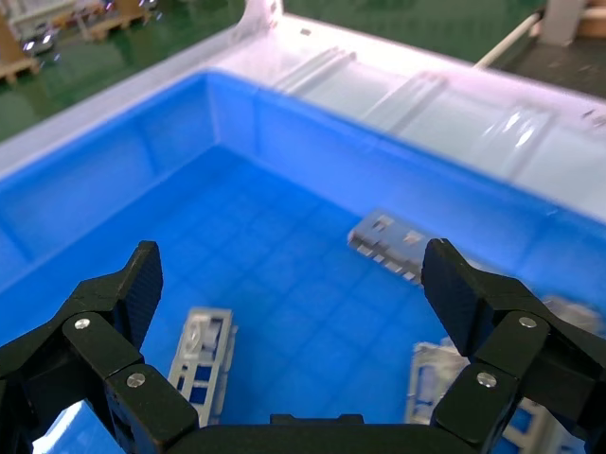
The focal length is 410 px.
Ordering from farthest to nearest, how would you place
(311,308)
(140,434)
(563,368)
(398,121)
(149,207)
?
(398,121)
(149,207)
(311,308)
(563,368)
(140,434)

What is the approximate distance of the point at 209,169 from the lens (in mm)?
375

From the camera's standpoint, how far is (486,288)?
0.414 feet

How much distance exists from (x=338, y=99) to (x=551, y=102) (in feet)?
0.716

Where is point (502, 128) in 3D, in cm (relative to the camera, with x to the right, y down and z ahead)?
(20.0, -10.0, 43.3)

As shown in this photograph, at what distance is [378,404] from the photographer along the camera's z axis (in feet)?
0.764

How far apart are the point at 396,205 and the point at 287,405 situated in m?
0.160

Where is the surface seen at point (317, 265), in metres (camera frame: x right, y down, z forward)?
(0.010, 0.028, 0.299)

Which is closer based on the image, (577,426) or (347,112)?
(577,426)

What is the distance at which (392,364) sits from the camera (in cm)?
24.8

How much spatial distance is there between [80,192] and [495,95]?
0.434 meters

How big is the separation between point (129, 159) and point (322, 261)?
0.179 metres

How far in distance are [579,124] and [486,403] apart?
441 mm

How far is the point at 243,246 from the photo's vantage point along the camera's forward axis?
0.313 metres

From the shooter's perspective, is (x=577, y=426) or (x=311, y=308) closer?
(x=577, y=426)

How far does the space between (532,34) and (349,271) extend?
143.7cm

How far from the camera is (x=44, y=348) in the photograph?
3.76 inches

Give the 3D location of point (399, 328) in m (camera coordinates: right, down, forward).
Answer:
(0.060, 0.064, 0.264)

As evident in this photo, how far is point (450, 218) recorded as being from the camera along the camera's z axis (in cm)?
28.8

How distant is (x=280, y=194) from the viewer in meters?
0.352

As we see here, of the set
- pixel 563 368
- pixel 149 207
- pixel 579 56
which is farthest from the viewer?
pixel 579 56

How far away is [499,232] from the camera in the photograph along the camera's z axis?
0.886 ft

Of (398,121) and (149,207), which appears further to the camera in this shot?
(398,121)
